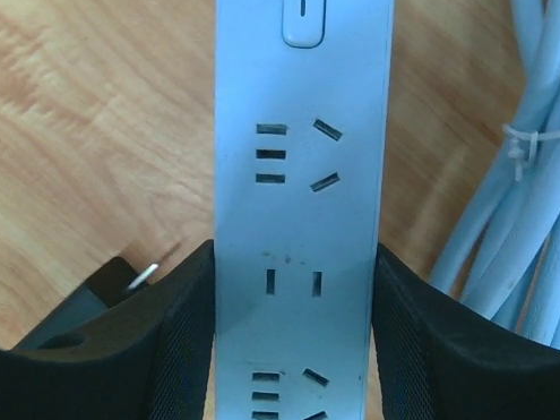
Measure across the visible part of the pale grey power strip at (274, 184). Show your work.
Physical size ≈ 4.2 cm
Edges: (215, 184), (380, 186)
Apparent size = √((380 − 215)² + (186 − 184)²) = 165 px
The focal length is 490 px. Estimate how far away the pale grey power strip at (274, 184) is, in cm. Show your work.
Depth = focal length × physical size ÷ apparent size = 490 × 4.2 ÷ 165 = 12.5 cm
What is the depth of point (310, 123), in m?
0.121
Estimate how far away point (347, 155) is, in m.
0.122
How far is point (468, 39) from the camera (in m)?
0.144
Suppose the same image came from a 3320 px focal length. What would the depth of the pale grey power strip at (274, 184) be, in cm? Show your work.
Depth = focal length × physical size ÷ apparent size = 3320 × 4.2 ÷ 165 = 84.5 cm
